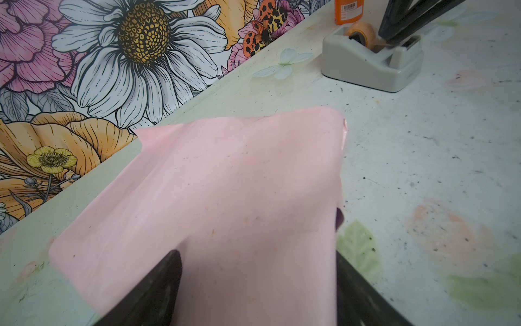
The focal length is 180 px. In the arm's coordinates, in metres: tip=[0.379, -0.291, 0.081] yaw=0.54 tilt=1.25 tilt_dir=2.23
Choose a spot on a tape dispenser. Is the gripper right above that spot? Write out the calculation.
Tape dispenser: pixel (366, 64)
Where the gripper would land: (252, 263)
Error right in the picture: about 0.141 m
Error up in the picture: about 0.207 m
Picture right, in the arm's axes = (cos(yaw), sin(yaw)) = (cos(0.54), sin(0.54)) = (0.858, 0.514)
Picture up, in the arm's axes = (-sin(yaw), cos(yaw)) = (-0.514, 0.858)
Move = error right * picture right + error up * picture up = 0.141 * (0.858, 0.514) + 0.207 * (-0.514, 0.858) = (0.015, 0.250) m
New position = tip + move = (0.379, -0.291) + (0.015, 0.250) = (0.394, -0.041) m
Distance to move = sqrt(0.015^2 + 0.250^2) = 0.250 m
Lined up (within 0.02 m)? 0.250 >= 0.02, so no
